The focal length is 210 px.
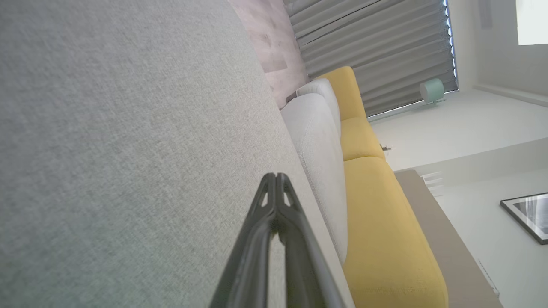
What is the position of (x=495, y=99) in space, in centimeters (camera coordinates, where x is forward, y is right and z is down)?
(236.2, 265.5, -76.5)

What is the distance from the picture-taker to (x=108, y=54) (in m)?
0.125

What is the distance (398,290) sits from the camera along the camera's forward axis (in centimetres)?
73.0

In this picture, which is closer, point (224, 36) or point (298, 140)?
point (224, 36)

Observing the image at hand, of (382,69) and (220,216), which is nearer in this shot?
(220,216)

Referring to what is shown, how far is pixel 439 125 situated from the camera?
2305mm

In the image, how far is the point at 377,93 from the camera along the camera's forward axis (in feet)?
11.087

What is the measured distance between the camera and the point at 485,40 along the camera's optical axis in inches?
100.57

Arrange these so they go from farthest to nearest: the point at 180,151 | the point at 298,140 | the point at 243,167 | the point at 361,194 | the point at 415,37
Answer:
the point at 415,37
the point at 361,194
the point at 298,140
the point at 243,167
the point at 180,151

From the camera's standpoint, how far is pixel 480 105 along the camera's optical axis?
2.360 m

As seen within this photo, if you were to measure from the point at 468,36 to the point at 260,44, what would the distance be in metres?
3.136

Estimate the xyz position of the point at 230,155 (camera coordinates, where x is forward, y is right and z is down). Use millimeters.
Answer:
(204, -42, -7)

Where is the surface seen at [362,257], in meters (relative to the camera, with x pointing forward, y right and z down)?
(0.868, 0.374, 0.400)

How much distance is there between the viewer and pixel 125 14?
0.473 feet

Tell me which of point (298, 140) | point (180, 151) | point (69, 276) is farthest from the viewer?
point (298, 140)

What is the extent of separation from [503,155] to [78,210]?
2.452 m

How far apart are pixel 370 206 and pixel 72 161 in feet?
4.053

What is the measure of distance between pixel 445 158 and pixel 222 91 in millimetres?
2143

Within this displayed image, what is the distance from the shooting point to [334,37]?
10.428 feet

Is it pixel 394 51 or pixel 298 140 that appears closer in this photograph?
pixel 298 140

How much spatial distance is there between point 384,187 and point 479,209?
92.1cm

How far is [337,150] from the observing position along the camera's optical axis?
1.185 m

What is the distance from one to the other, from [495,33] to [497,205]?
2.373m
